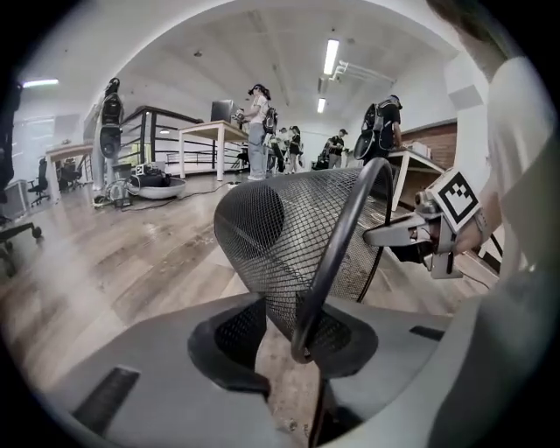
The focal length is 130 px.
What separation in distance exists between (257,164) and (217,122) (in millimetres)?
836

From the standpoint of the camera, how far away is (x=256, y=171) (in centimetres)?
197.6

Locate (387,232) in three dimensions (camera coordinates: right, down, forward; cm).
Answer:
(16.4, 1.0, 17.1)

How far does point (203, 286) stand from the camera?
23.6 cm

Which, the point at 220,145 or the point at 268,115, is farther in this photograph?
the point at 268,115

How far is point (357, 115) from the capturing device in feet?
14.068

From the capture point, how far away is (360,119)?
13.856 feet

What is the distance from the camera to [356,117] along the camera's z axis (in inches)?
172.12

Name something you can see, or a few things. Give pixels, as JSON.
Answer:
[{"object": "wastebasket", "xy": [289, 227]}]

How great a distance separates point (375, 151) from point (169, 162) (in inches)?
117.12

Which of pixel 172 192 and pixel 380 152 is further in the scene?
pixel 380 152

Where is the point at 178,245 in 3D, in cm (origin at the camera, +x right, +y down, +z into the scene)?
(-30.6, 5.9, 33.7)

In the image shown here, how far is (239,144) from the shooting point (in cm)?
325.3

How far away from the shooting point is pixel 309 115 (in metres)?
4.984

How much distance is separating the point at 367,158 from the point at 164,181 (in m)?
2.205

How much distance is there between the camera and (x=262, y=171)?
6.518 feet

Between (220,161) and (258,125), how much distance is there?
0.795 metres

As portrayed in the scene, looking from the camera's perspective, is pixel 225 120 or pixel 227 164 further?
pixel 227 164
